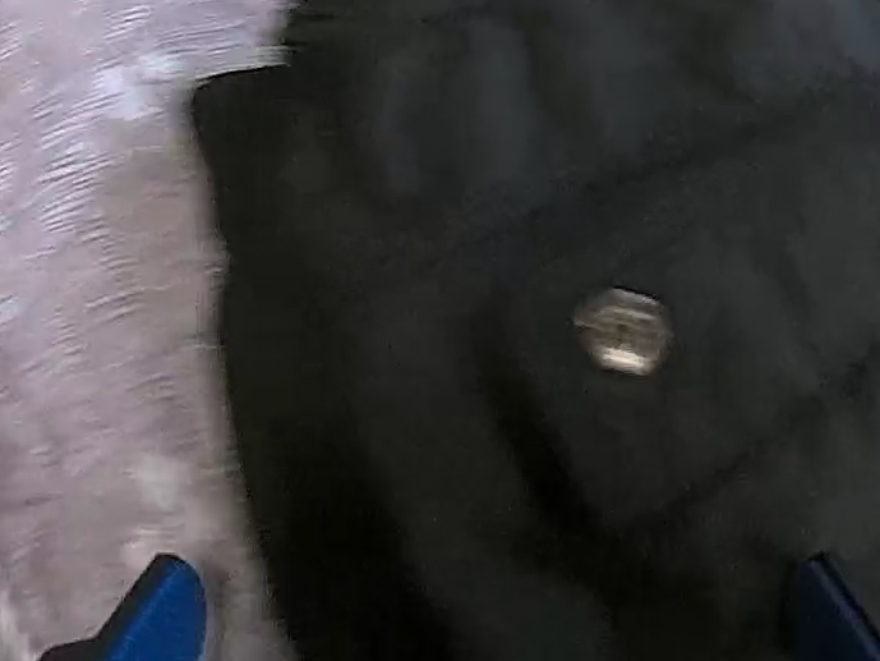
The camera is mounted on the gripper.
1. Poking the snap button @ (622,327) so it moves toward the image's vertical centre line: right or left side?
right
2. Say someone nudges the snap button @ (622,327) straight toward the middle of the picture. Would it slide left or right?
left
